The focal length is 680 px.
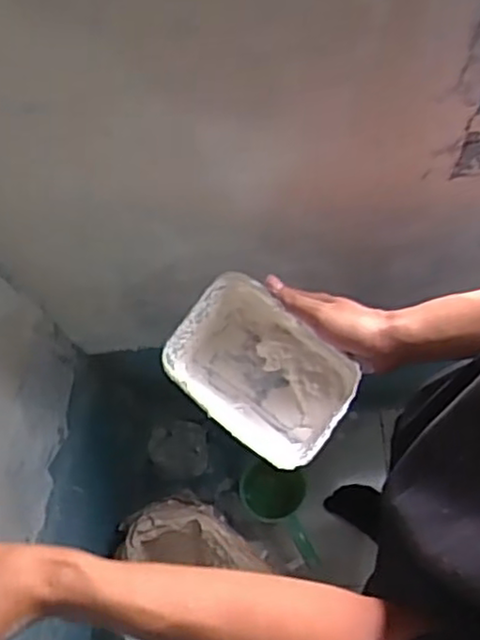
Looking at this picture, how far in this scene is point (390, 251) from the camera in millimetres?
798

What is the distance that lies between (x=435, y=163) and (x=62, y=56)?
0.334m

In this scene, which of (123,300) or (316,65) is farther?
(123,300)

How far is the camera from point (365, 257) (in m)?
0.803

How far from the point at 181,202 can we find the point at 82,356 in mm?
442

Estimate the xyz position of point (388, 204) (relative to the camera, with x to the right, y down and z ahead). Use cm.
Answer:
(14.5, -11.1, 69.5)

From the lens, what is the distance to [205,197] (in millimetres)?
658

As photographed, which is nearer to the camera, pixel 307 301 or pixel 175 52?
pixel 175 52

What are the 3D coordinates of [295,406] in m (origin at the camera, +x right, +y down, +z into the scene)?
(0.054, 0.085, 0.658)

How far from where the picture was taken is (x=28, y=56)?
0.481 meters

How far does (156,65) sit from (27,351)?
489 mm

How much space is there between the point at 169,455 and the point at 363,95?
3.420 feet

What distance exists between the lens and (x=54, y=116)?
1.766 ft

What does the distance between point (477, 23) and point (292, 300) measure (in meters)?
0.247

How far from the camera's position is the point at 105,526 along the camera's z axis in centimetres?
129.4

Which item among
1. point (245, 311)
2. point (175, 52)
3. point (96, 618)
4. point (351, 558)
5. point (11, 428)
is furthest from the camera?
point (351, 558)

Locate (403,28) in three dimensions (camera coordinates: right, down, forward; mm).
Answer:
(111, -195, 497)

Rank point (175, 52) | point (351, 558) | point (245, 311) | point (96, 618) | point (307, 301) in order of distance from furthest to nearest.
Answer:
point (351, 558) → point (245, 311) → point (307, 301) → point (175, 52) → point (96, 618)

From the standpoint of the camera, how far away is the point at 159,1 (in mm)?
457

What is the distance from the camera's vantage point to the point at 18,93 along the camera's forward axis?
511mm

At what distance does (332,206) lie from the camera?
690 mm

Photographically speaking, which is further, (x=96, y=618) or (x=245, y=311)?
(x=245, y=311)

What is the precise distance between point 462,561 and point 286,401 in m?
0.323
